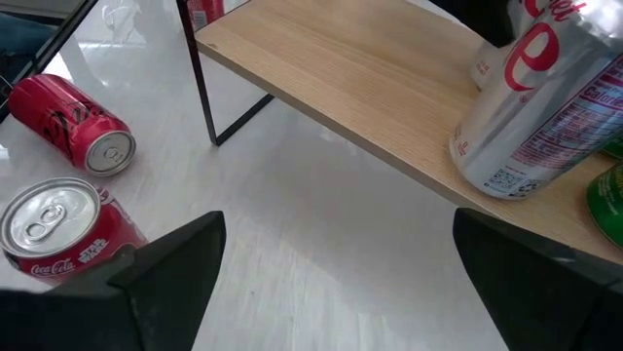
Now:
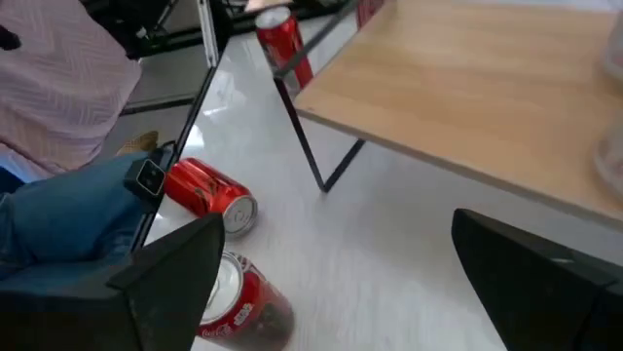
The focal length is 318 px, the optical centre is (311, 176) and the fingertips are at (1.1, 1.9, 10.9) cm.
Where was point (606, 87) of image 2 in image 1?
[468, 89]
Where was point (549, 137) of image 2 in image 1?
[421, 119]
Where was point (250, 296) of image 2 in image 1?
[106, 232]
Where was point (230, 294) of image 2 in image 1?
[80, 226]
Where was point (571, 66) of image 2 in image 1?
[447, 67]
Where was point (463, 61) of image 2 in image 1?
[368, 40]
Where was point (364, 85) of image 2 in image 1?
[276, 37]
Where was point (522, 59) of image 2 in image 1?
[414, 51]
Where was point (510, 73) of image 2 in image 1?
[403, 60]
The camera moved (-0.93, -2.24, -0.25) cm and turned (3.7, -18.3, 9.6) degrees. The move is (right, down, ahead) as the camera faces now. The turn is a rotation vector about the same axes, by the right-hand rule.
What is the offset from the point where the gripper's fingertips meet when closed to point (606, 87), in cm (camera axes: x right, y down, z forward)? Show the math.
In image 1: (468, 89)
Lens distortion: small
Corrected for the turn = (468, 89) rotated by (-3.7, 18.3, -9.6) degrees = (597, 53)
Shift in y = 53 - 87 = -34 px
Pixels from centre = 53 - 176 = -123 px
Depth = (focal length * move down - pixels from centre * move ahead) / shift = (318 * (-2.24) - (-123) * (-0.25)) / (-34) = (-712.32 - 30.75) / (-34) = -743.07 / (-34) = 21.9 cm
Right of the camera: about 20.6 cm
Down from the camera: about -6.2 cm
From the fingertips = (right, down, depth) - fingertips = (20.6, -6.2, 21.9) - (1.1, 1.9, 10.9) = (19.5, -8.1, 11.0) cm
If I closed now, would that point be between the fingertips? no
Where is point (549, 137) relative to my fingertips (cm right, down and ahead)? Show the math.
In image 1: (421, 119)
Lens distortion: small
Corrected for the turn = (421, 119) rotated by (-3.7, 18.3, -9.6) degrees = (539, 102)
Shift in y = 102 - 137 = -35 px
Pixels from centre = 102 - 176 = -74 px
Depth = (focal length * move down - pixels from centre * move ahead) / shift = (318 * (-2.24) - (-74) * (-0.25)) / (-35) = (-712.32 - 18.5) / (-35) = -730.82 / (-35) = 20.9 cm
Right of the camera: about 15.8 cm
Down from the camera: about -2.5 cm
From the fingertips = (right, down, depth) - fingertips = (15.8, -2.5, 20.9) - (1.1, 1.9, 10.9) = (14.7, -4.4, 10.0) cm
If I closed now, would that point be between the fingertips? no
